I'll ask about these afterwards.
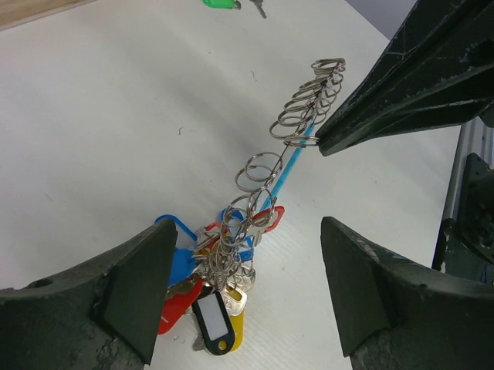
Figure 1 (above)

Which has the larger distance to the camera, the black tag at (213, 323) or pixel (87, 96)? Pixel (87, 96).
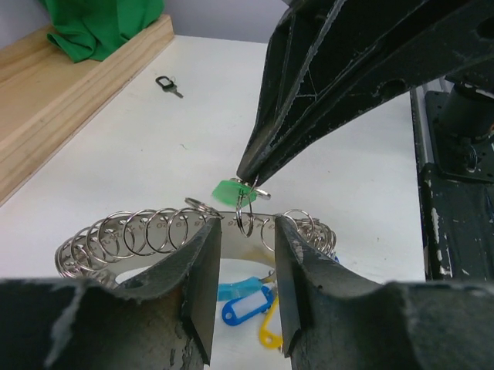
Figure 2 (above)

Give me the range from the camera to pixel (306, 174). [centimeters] 37.6 cm.
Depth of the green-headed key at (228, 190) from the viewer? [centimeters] 15.8 cm.
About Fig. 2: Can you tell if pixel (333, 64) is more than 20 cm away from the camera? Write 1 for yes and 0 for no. 0
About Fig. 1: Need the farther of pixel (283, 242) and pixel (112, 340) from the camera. Pixel (283, 242).
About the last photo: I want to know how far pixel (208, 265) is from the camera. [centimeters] 10.1 cm.
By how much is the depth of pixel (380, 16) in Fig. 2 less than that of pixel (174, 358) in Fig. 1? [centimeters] 11.0 cm.
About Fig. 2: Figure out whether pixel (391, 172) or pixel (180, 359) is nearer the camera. Pixel (180, 359).
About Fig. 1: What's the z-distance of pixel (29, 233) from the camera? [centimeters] 19.6 cm.
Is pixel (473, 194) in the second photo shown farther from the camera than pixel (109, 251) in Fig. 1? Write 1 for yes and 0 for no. 1
